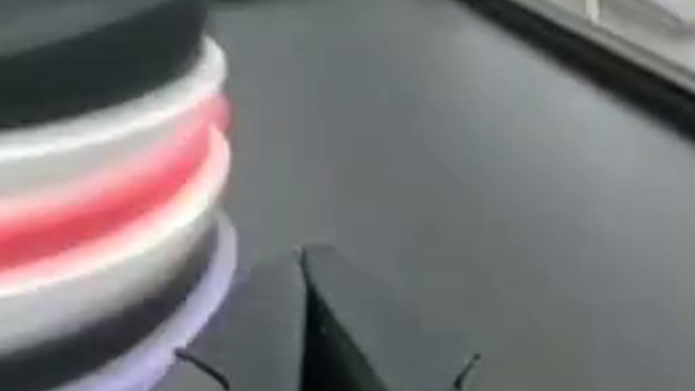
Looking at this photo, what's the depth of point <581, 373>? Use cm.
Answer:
30.0cm from the camera.
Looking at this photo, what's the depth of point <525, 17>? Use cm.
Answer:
57.2cm from the camera.
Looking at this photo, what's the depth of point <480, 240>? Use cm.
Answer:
36.2cm from the camera.
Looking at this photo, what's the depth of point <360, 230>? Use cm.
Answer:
37.2cm from the camera.
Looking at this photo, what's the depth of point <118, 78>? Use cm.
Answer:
17.3cm from the camera.
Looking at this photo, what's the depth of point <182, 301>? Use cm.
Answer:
21.5cm from the camera.
